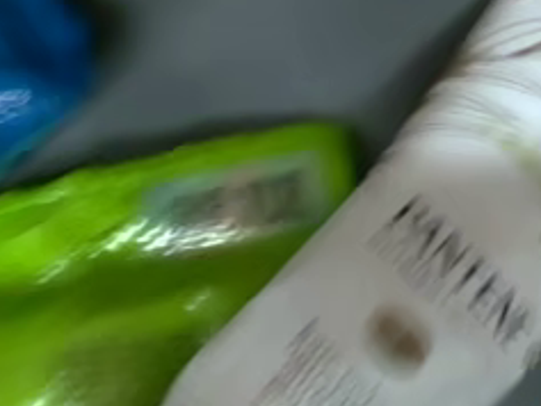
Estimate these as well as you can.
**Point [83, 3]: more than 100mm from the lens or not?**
Yes

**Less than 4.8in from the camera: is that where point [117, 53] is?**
No

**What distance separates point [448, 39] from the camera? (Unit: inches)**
Approximately 7in.

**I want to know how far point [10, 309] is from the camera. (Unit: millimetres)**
That's 175mm.

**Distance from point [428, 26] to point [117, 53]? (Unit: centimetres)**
Roughly 7cm in a straight line.

